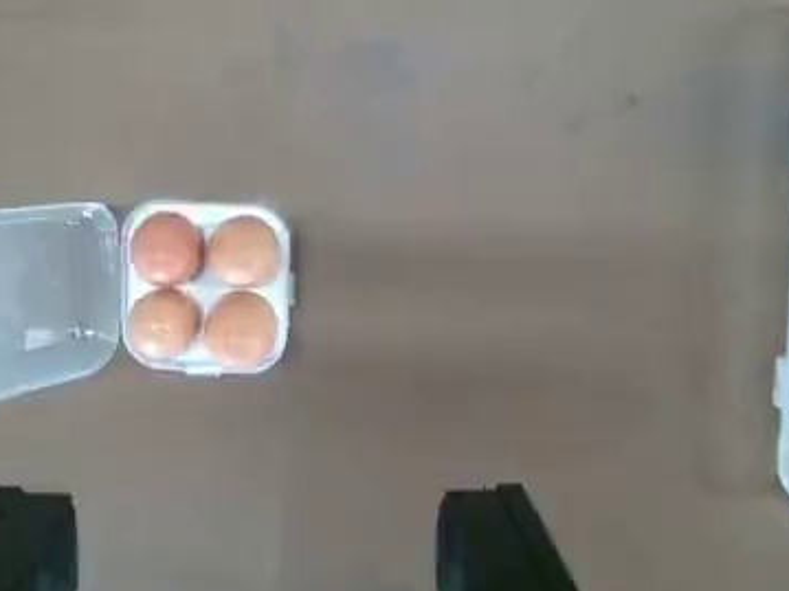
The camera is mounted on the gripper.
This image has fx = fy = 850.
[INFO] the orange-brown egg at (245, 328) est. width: 4.5 cm
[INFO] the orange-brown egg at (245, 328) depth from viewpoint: 49.4 cm
